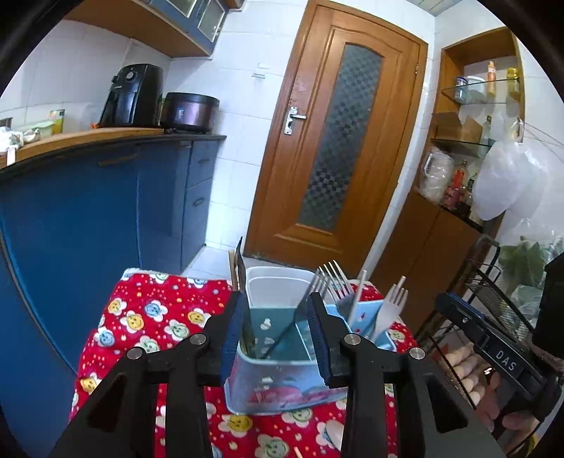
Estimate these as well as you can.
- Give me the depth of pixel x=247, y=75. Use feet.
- 3.4 feet
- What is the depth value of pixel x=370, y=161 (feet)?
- 4.0 feet
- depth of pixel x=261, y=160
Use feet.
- 4.2 feet
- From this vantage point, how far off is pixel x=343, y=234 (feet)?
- 4.7 feet
